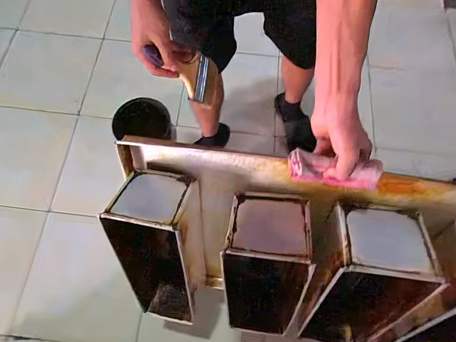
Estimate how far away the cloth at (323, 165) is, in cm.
41.6
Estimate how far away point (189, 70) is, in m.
0.54
